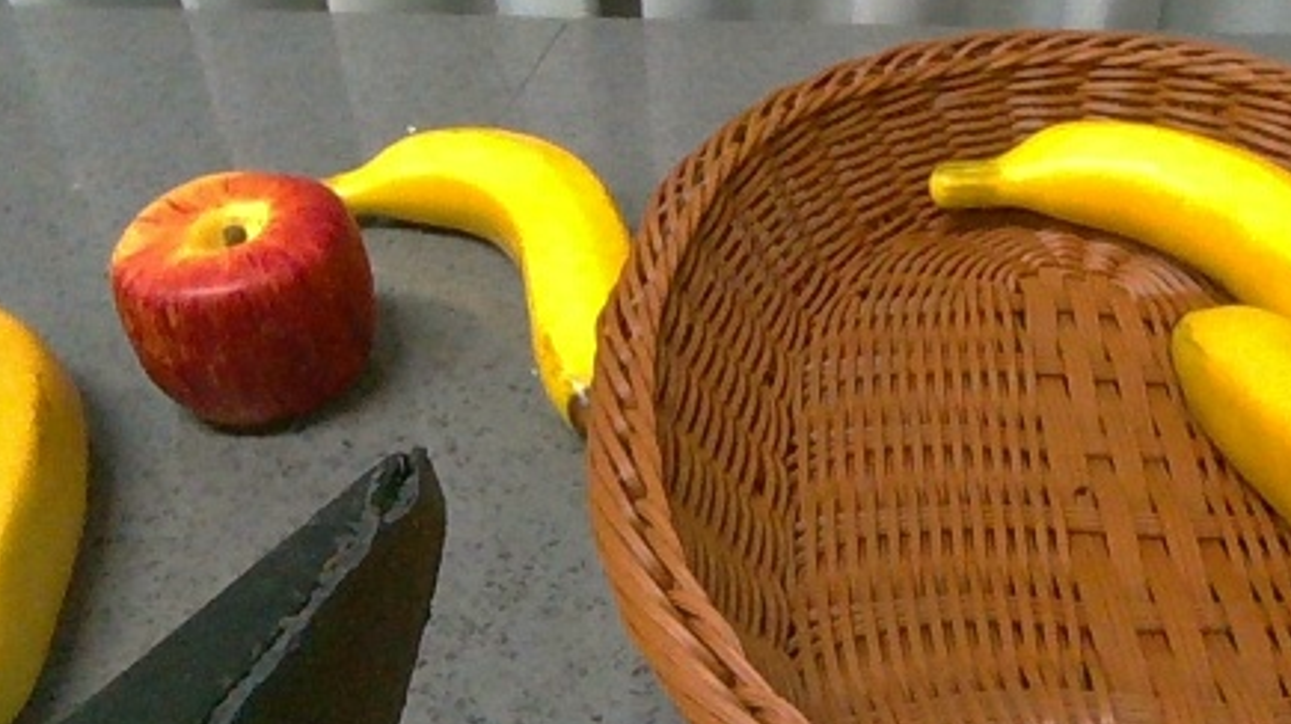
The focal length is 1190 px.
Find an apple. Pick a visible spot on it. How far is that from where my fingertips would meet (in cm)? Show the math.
Where the fingertips would meet: at (881, 475), depth ≈ 10.0 cm
Apple: at (241, 271), depth ≈ 32.4 cm
Ahead = object depth − fingertip depth = 32.4 − 10.0 = 22.4 cm
Right of the fingertips ≈ -15.9 cm
Down from the fingertips ≈ -0.6 cm
Total distance = √(ahead² + right² + down²) = √(22.4² + (-15.9)² + (-0.6)²) = 27.5 cm
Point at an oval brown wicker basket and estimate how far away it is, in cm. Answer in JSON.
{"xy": [942, 574], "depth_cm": 28.2}
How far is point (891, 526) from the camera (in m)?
0.30
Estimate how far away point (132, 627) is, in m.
0.28
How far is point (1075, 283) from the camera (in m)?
0.39
